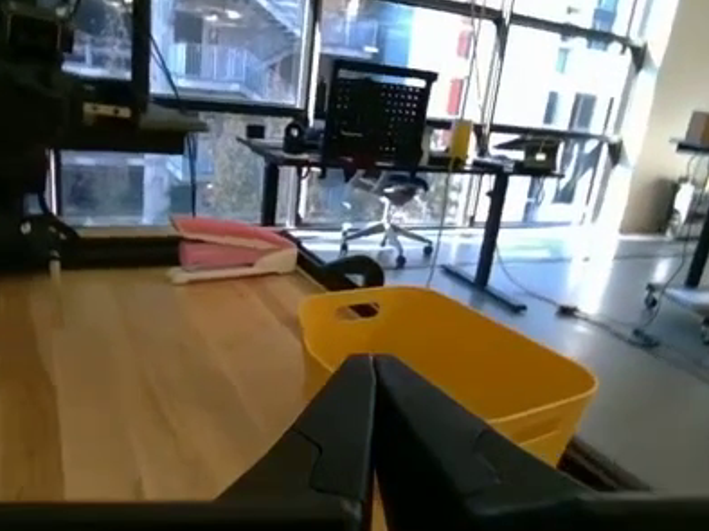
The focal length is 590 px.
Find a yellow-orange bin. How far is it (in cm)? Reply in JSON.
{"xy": [524, 387], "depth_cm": 44.3}
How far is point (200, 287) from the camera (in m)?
0.702
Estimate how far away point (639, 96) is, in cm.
440.2
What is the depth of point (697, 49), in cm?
429.5
